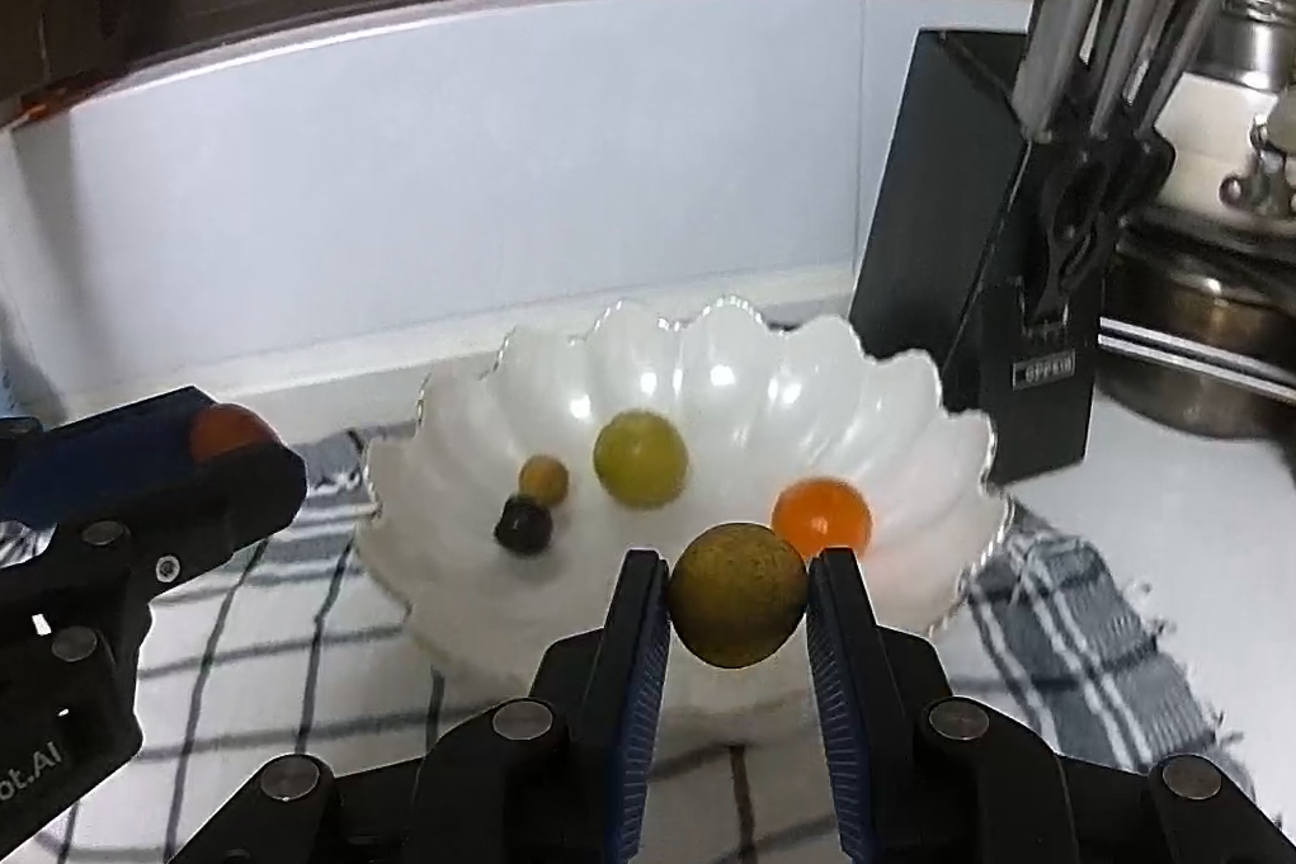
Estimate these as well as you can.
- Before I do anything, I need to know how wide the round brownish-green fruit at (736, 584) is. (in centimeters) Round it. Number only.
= 2
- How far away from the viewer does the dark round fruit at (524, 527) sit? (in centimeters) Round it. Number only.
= 35
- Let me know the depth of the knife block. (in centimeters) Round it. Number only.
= 37
